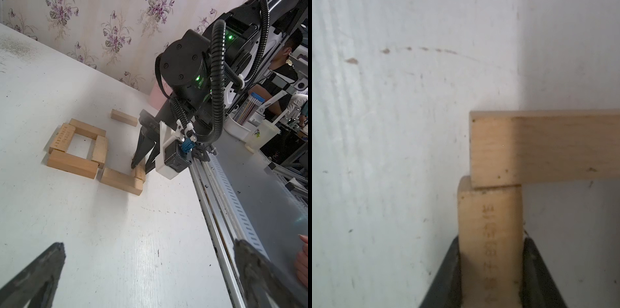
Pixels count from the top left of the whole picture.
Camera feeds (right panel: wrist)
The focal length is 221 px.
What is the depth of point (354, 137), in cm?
8.2
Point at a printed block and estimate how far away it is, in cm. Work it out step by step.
Pixel: (490, 270)
Opposite edges: (459, 250), (522, 248)
Size in the image = √((522 - 459)² + (250 - 248)²) = 63 px
Real size ≈ 2.4 cm
Distance = focal length × real size / size in the image = 221 × 2.4 / 63 = 8.4 cm
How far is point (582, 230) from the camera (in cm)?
10.7
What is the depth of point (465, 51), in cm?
8.4
